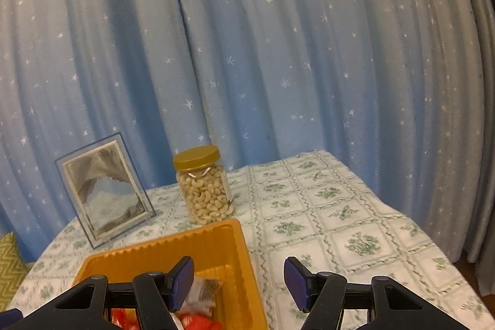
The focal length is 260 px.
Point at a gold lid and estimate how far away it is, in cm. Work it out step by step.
Location: (196, 158)
Edges: (174, 166), (218, 151)
Size in the image = √((218 − 174)² + (166 − 151)²) = 46 px
Actual size ≈ 9.0 cm
Depth = focal length × actual size / size in the image = 260 × 9.0 / 46 = 50.9 cm
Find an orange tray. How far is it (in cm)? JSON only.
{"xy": [217, 248], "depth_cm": 38.2}
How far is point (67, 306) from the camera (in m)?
0.065
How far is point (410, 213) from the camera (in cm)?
84.9
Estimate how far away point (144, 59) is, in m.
0.689
